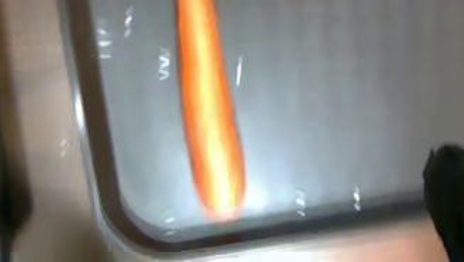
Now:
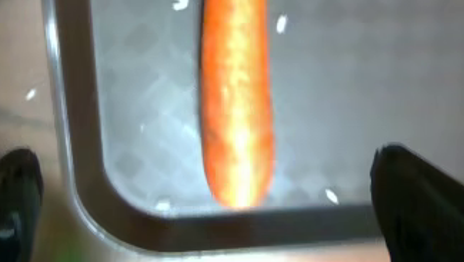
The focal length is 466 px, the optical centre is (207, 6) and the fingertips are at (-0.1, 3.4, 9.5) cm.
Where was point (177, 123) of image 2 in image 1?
[172, 153]
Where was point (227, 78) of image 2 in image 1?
[201, 113]
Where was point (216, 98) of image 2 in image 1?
[195, 129]
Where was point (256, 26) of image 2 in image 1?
[216, 73]
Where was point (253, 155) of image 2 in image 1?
[226, 167]
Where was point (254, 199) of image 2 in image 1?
[233, 202]
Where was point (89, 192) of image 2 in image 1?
[112, 215]
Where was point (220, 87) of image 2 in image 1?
[197, 121]
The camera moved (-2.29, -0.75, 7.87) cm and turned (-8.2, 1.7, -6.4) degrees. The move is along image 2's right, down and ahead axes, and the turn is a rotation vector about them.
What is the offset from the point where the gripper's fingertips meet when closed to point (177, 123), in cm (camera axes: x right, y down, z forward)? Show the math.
In image 1: (172, 153)
Lens distortion: small
Corrected for the turn = (172, 153) rotated by (8.2, -1.7, 6.4) degrees = (147, 77)
Disparity in y = 77 - 123 = -46 px
Pixels from centre = 77 - 6 = 71 px
Depth = (focal length * move down - pixels from centre * move ahead) / disparity = (466 * (-0.75) - 71 * 7.87) / (-46) = (-349.5 - 558.77) / (-46) = -908.27 / (-46) = 19.7 cm
Right of the camera = (x - centre x) * depth / focal length = (177 - 207) * 19.7 / 466 = -1.3 cm
Down from the camera = (y - centre y) * depth / focal length = (123 - 6) * 19.7 / 466 = 4.9 cm
From the fingertips = (right, down, depth) - fingertips = (-1.3, 4.9, 19.7) - (-0.1, 3.4, 9.5) = (-1.2, 1.5, 10.2) cm
Between the fingers? no
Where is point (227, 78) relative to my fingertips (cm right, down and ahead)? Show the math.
In image 1: (201, 113)
Lens distortion: small
Corrected for the turn = (201, 113) rotated by (8.2, -1.7, 6.4) degrees = (179, 43)
Disparity in x = 179 - 227 = -48 px
Pixels from centre = 179 - 207 = -28 px
Depth = (focal length * move right - pixels from centre * move ahead) / disparity = (466 * (-2.29) - (-28) * 7.87) / (-48) = (-1067.14 - (-220.36)) / (-48) = -846.78 / (-48) = 17.6 cm
Right of the camera = (x - centre x) * depth / focal length = (227 - 207) * 17.6 / 466 = 0.8 cm
Down from the camera = (y - centre y) * depth / focal length = (78 - 6) * 17.6 / 466 = 2.7 cm
From the fingertips = (right, down, depth) - fingertips = (0.8, 2.7, 17.6) - (-0.1, 3.4, 9.5) = (0.9, -0.7, 8.1) cm
Between the fingers? no
